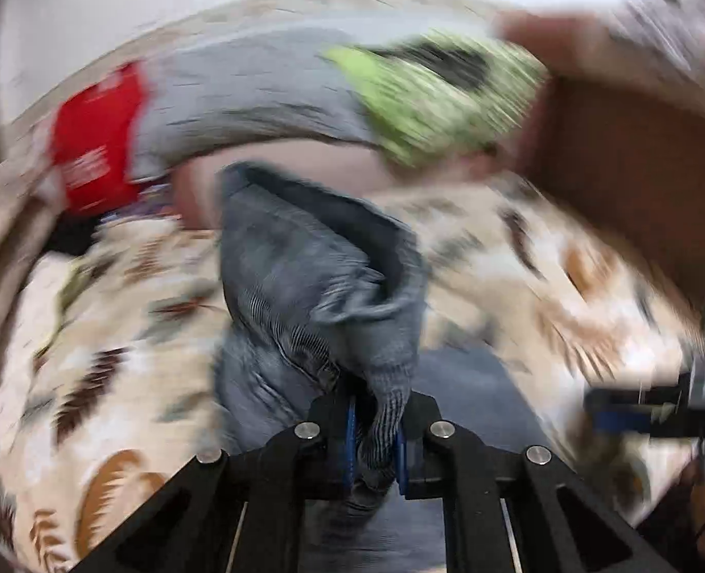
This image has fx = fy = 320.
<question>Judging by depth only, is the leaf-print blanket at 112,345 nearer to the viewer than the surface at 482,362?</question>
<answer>no</answer>
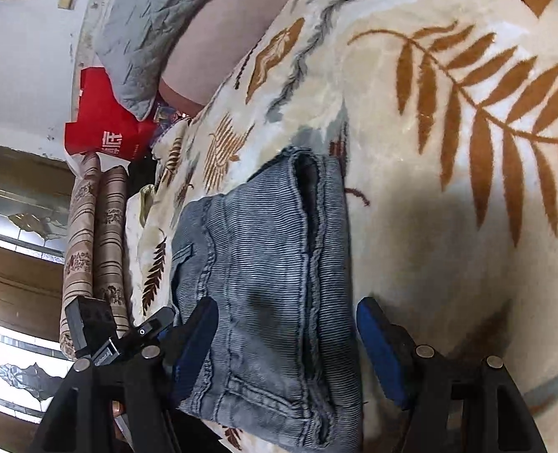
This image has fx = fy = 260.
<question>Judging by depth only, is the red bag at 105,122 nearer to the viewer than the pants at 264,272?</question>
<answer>no</answer>
